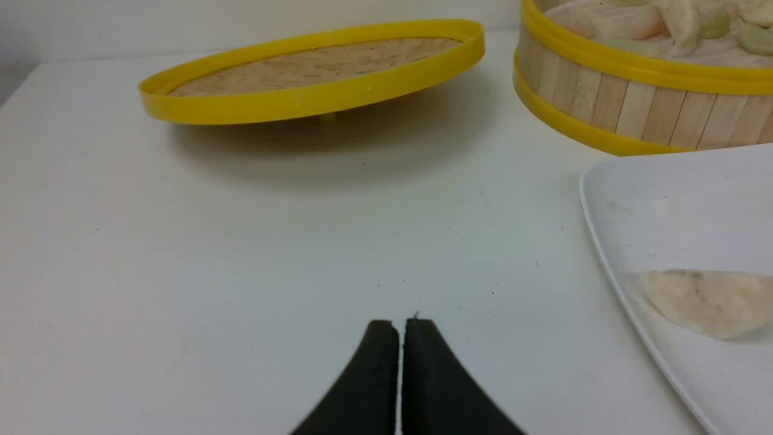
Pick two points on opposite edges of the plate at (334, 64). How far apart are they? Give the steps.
Real size ≈ 23.4 cm
Edges: (144, 104), (484, 45)
Apparent size = √((484 − 144)² + (104 − 45)²) = 345 px
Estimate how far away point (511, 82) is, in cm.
49.0
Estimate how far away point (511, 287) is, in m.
0.306
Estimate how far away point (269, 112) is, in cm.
31.7
